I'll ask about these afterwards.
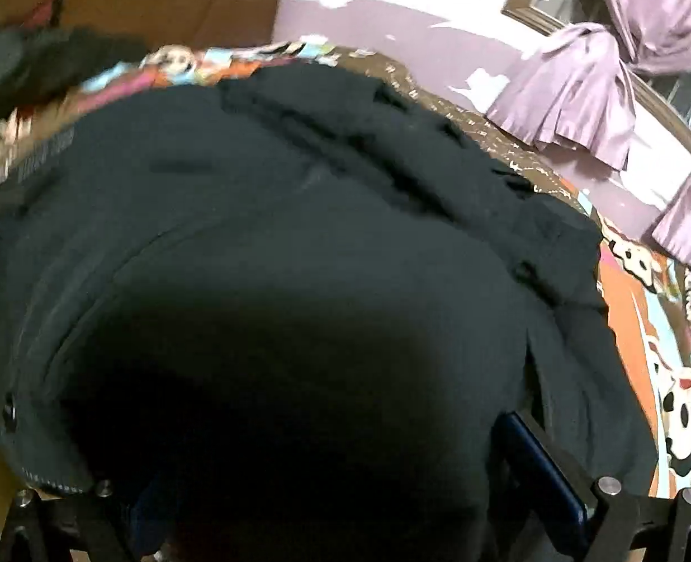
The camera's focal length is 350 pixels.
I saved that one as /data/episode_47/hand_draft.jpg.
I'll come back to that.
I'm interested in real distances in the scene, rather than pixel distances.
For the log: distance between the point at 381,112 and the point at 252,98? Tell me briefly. 138mm or so.
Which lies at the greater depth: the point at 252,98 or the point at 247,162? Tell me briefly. Looks like the point at 252,98.
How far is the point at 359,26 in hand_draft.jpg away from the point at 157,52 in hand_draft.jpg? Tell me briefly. I'd say 808mm.
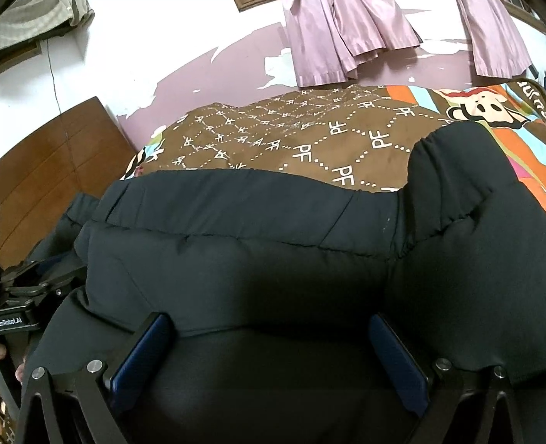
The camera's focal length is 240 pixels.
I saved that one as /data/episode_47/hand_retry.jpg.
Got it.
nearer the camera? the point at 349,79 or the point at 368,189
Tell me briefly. The point at 368,189, by the look of it.
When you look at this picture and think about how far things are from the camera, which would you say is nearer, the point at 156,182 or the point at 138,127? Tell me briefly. The point at 156,182 is in front.
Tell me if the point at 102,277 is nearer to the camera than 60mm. No.
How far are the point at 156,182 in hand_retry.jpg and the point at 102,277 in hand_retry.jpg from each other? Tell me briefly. It's about 76mm.
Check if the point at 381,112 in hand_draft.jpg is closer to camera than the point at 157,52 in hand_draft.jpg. Yes.
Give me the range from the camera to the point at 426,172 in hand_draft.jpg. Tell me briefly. The camera is 283mm from the point at 426,172 in hand_draft.jpg.
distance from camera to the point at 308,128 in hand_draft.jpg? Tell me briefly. It's roughly 300mm from the lens.
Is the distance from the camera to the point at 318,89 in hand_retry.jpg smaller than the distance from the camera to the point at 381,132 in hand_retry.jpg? No.
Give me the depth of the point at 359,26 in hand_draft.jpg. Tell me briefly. 1084mm or so.
